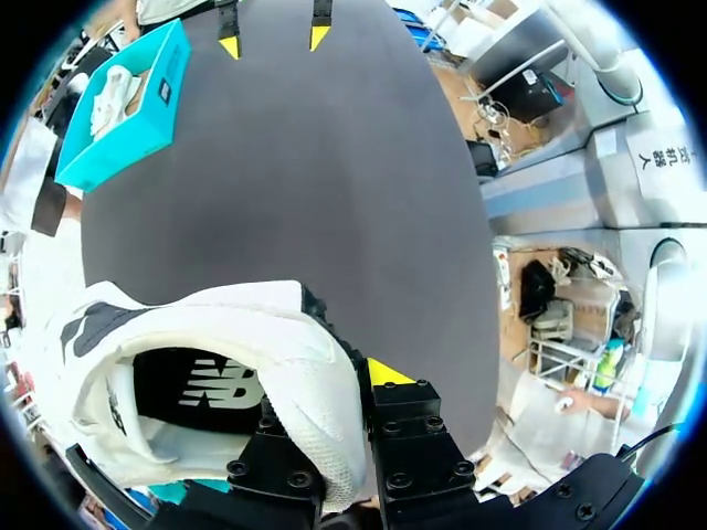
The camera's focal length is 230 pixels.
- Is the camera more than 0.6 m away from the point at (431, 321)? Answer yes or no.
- No
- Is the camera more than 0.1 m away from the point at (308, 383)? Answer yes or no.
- No
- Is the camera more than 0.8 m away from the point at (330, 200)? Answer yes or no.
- No
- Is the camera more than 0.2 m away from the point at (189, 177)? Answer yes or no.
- Yes
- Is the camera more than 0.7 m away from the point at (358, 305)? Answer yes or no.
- No
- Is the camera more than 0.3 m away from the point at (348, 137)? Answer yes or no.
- Yes
